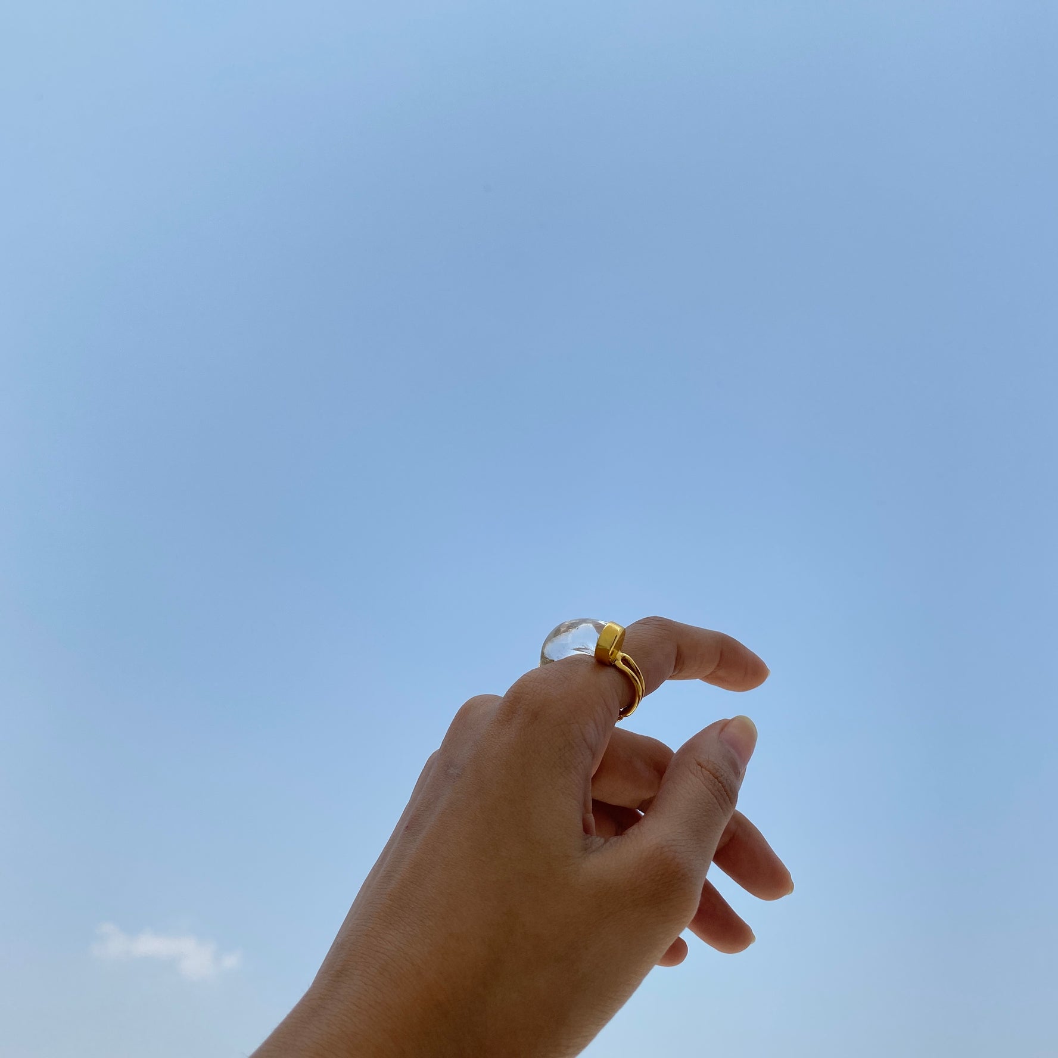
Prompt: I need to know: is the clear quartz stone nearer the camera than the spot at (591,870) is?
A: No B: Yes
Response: A: No

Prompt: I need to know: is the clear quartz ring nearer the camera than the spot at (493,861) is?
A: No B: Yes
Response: A: No

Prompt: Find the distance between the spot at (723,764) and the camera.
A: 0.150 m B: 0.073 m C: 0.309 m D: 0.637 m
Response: C: 0.309 m

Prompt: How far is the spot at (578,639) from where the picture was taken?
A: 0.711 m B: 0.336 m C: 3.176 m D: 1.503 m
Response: B: 0.336 m

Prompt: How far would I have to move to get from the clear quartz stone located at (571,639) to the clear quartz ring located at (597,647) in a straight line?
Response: 0.015 m.

